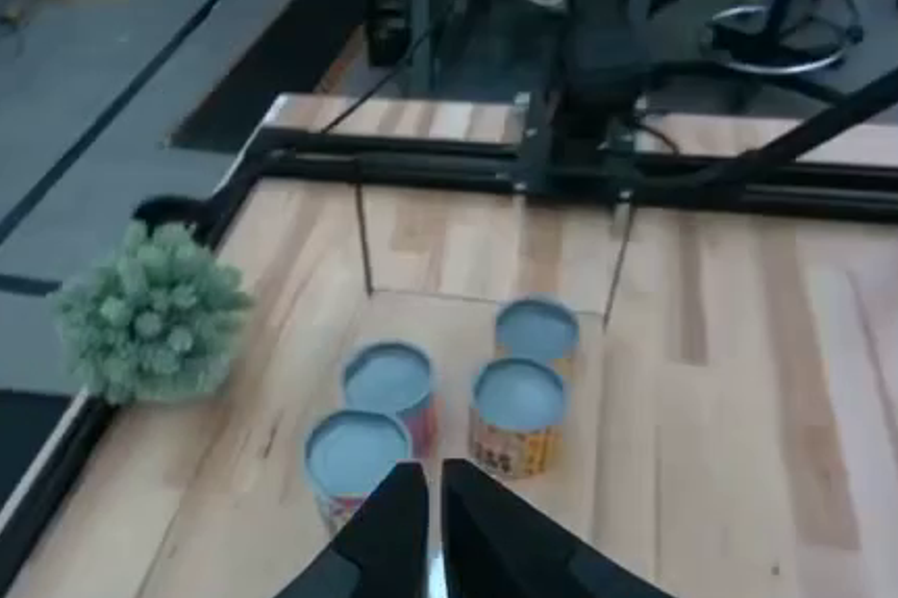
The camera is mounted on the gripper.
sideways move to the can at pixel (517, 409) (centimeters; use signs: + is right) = 8
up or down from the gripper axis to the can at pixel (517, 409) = down
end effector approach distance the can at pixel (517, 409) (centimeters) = 31
